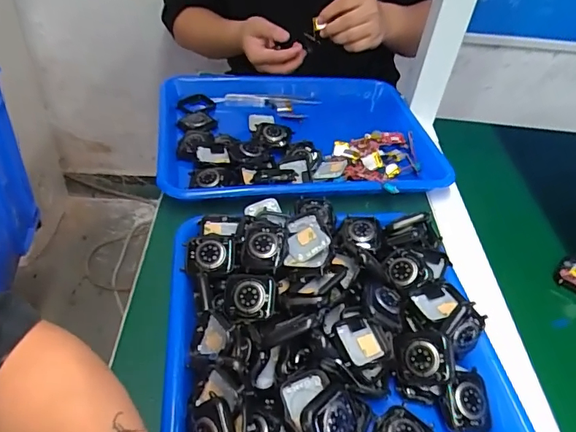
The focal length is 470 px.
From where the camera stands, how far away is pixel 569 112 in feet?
4.198

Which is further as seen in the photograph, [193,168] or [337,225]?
[193,168]

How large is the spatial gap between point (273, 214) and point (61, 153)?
1214 millimetres

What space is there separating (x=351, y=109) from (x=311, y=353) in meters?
0.437

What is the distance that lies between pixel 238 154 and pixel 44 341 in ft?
0.949

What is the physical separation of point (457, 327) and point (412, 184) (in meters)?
0.203

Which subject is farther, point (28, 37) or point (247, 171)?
point (28, 37)

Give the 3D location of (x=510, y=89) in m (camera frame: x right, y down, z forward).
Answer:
(0.599, -0.341, 1.252)

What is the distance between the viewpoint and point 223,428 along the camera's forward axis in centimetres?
28.8

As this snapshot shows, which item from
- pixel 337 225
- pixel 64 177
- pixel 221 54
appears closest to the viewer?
pixel 337 225

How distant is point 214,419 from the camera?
0.956 ft

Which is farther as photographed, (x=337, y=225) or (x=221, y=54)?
(x=221, y=54)

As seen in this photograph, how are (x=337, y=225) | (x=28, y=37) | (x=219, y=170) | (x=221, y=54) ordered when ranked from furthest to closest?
(x=28, y=37), (x=221, y=54), (x=219, y=170), (x=337, y=225)

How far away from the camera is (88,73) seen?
1.203 metres

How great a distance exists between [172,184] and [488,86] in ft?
3.479

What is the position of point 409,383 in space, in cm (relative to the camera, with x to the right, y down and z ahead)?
(9.0, 12.4, 34.5)

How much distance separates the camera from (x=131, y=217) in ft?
4.740

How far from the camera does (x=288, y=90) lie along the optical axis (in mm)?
655

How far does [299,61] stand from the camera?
77.8 centimetres

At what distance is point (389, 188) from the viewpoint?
500 mm

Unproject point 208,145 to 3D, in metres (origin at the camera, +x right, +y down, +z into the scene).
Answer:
(-0.091, -0.081, 0.536)

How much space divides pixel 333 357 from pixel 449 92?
1109 millimetres

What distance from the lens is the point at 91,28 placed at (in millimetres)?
1051
